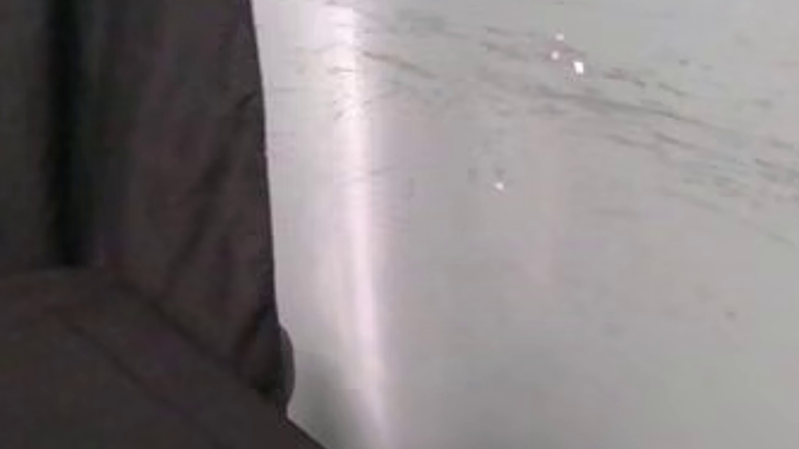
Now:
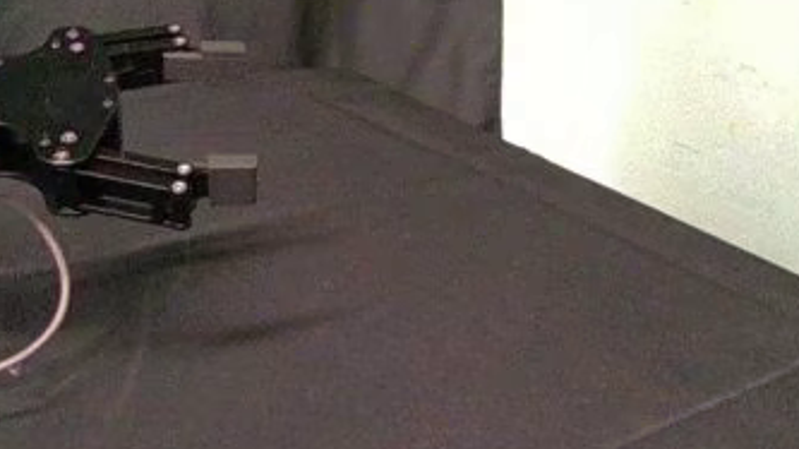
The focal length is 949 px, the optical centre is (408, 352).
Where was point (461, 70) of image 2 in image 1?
[231, 262]
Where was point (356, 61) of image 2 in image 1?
[121, 252]
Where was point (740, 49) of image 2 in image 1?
[500, 247]
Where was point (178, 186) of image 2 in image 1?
out of view
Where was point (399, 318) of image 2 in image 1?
out of view
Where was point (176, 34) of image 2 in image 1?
out of view
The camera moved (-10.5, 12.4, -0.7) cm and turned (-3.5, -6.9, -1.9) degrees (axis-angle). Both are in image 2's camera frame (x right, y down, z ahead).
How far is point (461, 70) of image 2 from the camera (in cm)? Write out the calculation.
Match in image 1: (231, 262)
Lens distortion: small
Corrected for the turn = (231, 262) rotated by (3.5, 6.9, 1.9) degrees = (350, 201)
Disparity in y = 201 - 70 = 131 px
Pixels from centre = 201 - 352 = -151 px
Depth = (focal length * move down - pixels from centre * move ahead) / disparity = (949 * 12.4 - (-151) * (-0.7)) / 131 = (11767.6 - 105.7) / 131 = 11661.9 / 131 = 89.0 cm
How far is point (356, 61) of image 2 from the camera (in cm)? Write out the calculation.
Match in image 1: (121, 252)
Lens distortion: small
Corrected for the turn = (121, 252) rotated by (3.5, 6.9, 1.9) degrees = (244, 189)
Disparity in y = 189 - 61 = 128 px
Pixels from centre = 189 - 352 = -163 px
Depth = (focal length * move down - pixels from centre * move ahead) / disparity = (949 * 12.4 - (-163) * (-0.7)) / 128 = (11767.6 - 114.1) / 128 = 11653.5 / 128 = 91.0 cm
